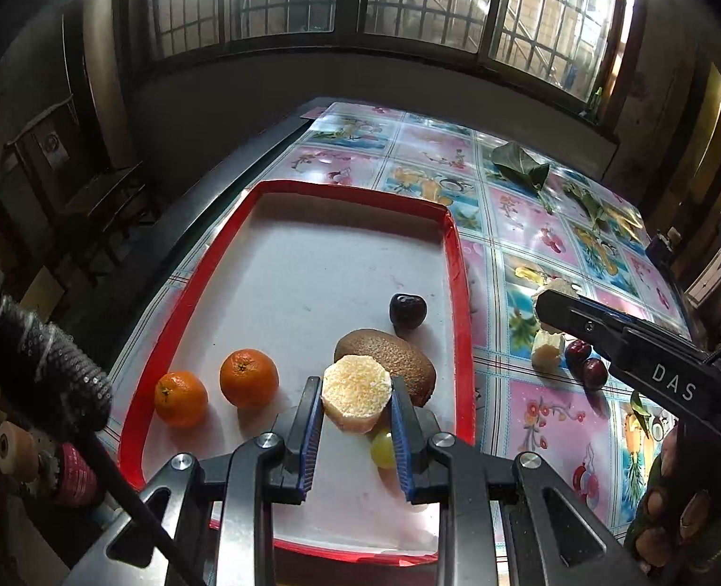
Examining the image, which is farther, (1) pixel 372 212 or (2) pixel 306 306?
(1) pixel 372 212

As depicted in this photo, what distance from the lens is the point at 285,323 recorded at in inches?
8.28

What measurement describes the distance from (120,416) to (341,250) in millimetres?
237

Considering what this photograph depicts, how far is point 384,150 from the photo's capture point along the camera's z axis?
0.416m

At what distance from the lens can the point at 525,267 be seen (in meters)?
0.279

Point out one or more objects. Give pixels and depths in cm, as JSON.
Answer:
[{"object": "pale peeled fruit chunk", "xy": [356, 392], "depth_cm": 10.5}, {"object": "kiwi", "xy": [392, 357], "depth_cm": 15.6}, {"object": "red tray", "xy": [463, 293], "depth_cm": 21.1}, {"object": "dark cherry", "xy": [407, 310], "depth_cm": 20.4}]

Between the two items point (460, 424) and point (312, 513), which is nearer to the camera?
point (312, 513)

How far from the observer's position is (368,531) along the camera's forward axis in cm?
12.6

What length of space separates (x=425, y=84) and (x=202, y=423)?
134.9 centimetres

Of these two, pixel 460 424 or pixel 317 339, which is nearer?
pixel 460 424

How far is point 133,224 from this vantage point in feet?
4.380

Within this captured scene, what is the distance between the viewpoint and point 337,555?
0.098 m

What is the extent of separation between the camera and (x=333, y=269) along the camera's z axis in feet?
0.812

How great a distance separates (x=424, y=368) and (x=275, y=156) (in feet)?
1.218

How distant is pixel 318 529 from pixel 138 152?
212.6cm

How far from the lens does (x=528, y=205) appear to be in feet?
1.211

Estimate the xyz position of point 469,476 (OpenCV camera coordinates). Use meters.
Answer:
(0.028, 0.045, 0.058)

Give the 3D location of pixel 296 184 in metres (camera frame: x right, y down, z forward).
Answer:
(-0.066, -0.113, 0.281)
